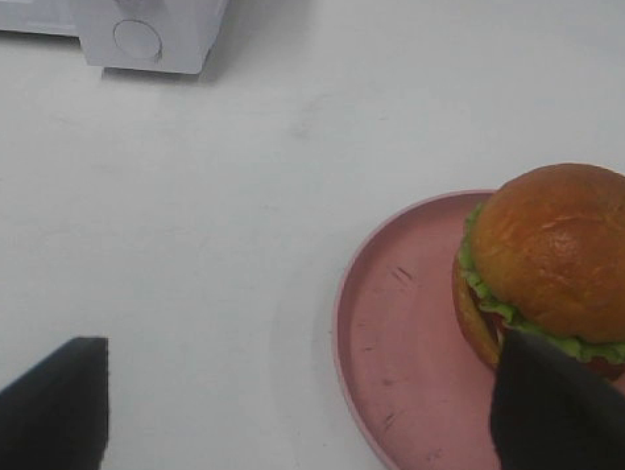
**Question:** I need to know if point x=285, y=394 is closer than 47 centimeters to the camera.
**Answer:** Yes

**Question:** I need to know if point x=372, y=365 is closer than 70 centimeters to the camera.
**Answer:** Yes

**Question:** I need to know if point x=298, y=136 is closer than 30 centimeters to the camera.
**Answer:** No

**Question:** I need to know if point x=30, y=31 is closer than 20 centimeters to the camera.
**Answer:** No

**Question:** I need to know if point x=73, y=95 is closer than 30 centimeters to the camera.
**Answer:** No

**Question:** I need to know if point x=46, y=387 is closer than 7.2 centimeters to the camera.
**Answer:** No

